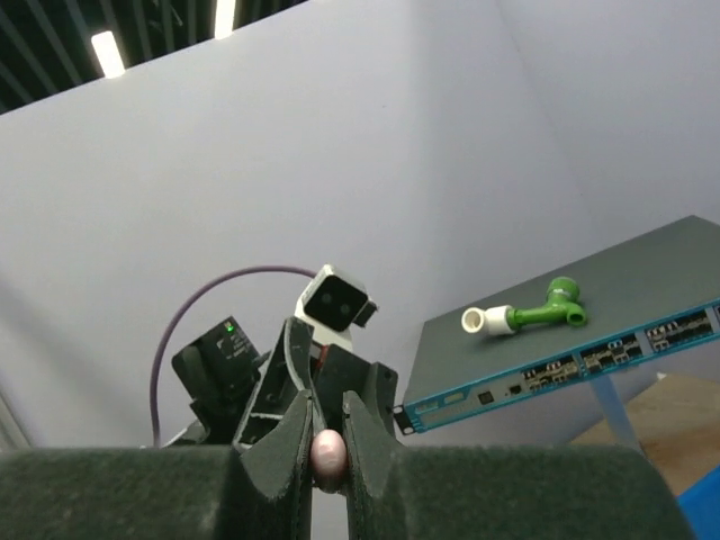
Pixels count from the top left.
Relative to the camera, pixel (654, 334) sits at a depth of 52.2 centimeters.
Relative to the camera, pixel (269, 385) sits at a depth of 33.2 centimeters.
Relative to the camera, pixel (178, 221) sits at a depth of 77.0 centimeters.
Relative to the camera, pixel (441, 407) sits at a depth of 60.1 centimeters.
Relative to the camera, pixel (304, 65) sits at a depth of 82.8 centimeters.
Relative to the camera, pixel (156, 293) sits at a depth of 76.0 centimeters.
